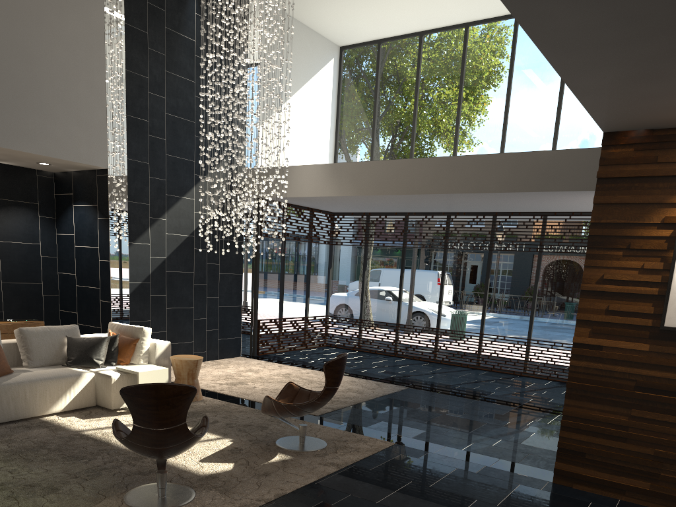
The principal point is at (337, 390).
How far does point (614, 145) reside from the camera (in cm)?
426

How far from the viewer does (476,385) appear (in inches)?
353

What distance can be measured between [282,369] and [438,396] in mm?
2695

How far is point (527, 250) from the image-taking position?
9799 mm

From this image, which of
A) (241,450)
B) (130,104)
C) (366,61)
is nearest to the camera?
(241,450)

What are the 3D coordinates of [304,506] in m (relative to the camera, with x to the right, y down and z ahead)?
(-0.24, 0.84, 4.09)

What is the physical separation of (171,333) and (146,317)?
1.75 ft

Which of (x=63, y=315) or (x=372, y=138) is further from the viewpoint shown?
(x=372, y=138)

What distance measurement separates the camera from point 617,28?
2525 mm

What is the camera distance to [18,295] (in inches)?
322

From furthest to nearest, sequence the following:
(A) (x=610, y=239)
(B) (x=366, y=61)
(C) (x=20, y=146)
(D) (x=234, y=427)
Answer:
(B) (x=366, y=61), (C) (x=20, y=146), (D) (x=234, y=427), (A) (x=610, y=239)

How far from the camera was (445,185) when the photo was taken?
26.4 feet

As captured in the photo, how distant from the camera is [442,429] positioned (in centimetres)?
634

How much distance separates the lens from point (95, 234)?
7.94 m

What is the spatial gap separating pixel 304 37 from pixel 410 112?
2.32m

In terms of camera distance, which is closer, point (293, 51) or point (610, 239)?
point (610, 239)

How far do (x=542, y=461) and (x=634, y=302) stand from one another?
5.77ft

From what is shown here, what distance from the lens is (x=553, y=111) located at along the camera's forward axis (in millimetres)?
9259

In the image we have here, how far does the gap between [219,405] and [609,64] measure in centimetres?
511

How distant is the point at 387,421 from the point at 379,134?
697 centimetres

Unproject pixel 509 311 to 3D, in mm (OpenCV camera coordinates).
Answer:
(3055, -1403, 10112)

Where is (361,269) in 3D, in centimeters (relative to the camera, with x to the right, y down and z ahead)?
(48, -248, 1168)

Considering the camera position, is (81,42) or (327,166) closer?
(81,42)
